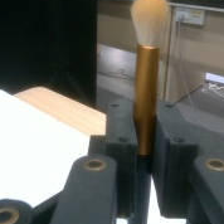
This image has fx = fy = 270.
Is the upright makeup brush located at (145, 77) set back farther from the camera than the spot at pixel (20, 196)?
Nope.
Find the distance between the spot at pixel (199, 27) and the camera. I need it in meters. Answer in a sentence.
It's about 1.49 metres away.
how far is the upright makeup brush located at (145, 77) from the spot at pixel (20, 196) in real life
I need it in meters. Tell me briefly.
Around 0.30 metres, point to point.
From where this photo was taken, how far away is the spot at pixel (215, 95)? I need it in meters. Tell me briefly.
Estimated at 2.07 metres.
camera distance: the spot at pixel (107, 68) less than the spot at pixel (186, 102)?
Nope.
Please compare the spot at pixel (182, 72) and the spot at pixel (9, 168) and say which is nearer to the camera. Answer in a sentence.
The spot at pixel (9, 168) is closest.
Distance from the spot at pixel (215, 95) to the spot at pixel (9, 168)? I need it in meters. Tell me briefly.
Estimated: 1.95 metres.
